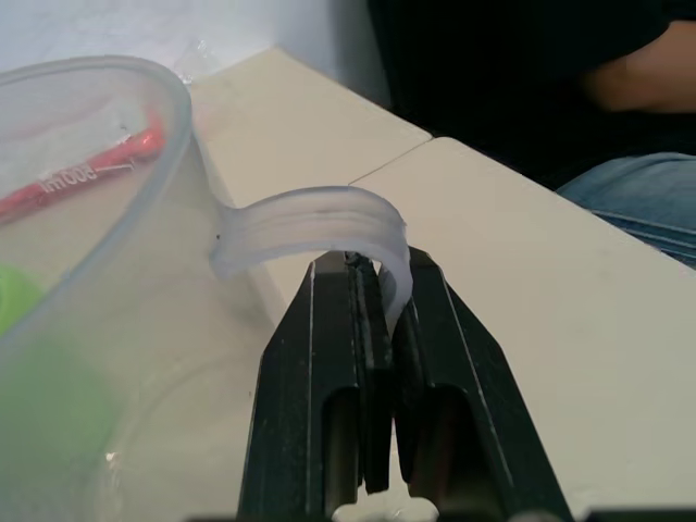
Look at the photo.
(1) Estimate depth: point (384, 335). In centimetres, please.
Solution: approximately 6.3 centimetres
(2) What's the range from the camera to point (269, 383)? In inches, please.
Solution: approximately 2.3 inches
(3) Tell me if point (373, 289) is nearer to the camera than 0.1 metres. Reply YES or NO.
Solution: YES
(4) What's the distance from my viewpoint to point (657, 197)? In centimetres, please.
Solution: approximately 54.1 centimetres
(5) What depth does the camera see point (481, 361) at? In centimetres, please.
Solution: approximately 6.1 centimetres
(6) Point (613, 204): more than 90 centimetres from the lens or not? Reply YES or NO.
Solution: NO
